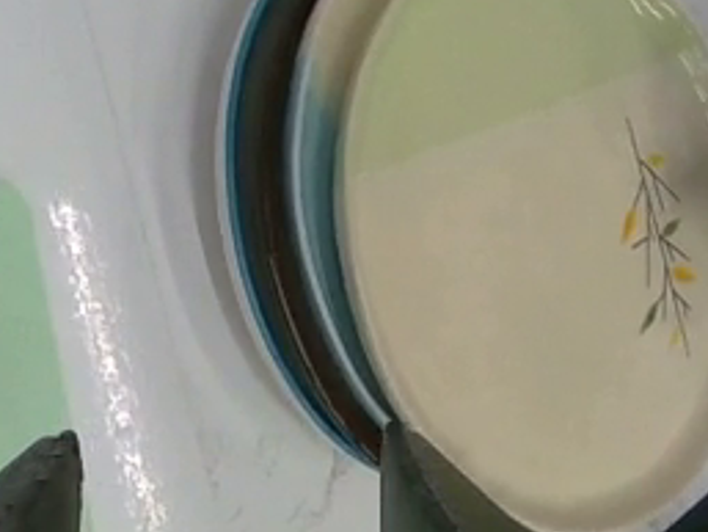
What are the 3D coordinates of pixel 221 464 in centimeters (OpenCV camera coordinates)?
(-4.2, 6.2, 33.3)

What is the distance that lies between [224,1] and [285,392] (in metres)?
0.128

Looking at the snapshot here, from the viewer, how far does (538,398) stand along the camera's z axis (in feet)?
1.213

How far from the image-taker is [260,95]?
31.7 cm

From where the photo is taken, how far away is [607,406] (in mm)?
390

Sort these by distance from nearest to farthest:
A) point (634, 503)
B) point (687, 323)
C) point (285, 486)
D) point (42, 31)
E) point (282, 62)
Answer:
point (42, 31), point (282, 62), point (285, 486), point (634, 503), point (687, 323)

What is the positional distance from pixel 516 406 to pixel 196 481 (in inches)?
4.31

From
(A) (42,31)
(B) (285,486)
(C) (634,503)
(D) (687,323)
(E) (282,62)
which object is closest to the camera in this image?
(A) (42,31)

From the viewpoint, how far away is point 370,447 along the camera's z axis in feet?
1.082

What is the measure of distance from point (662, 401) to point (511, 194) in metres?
0.102

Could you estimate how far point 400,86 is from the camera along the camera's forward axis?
343 millimetres

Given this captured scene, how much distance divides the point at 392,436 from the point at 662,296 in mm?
296

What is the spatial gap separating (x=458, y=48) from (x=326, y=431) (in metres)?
0.132

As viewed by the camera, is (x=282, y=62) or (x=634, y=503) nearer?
(x=282, y=62)

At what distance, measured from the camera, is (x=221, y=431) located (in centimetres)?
33.4

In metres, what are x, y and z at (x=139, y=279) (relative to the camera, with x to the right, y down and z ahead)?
(-0.064, 0.004, 0.317)

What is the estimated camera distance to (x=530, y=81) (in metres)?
0.386

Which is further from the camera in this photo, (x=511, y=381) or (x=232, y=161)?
(x=511, y=381)

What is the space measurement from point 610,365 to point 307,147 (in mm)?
150

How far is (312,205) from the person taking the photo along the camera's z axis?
312 millimetres

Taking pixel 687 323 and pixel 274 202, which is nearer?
pixel 274 202

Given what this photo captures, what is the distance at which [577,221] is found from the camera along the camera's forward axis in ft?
1.295

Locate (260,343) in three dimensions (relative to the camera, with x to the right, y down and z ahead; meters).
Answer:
(-0.029, 0.023, 0.325)
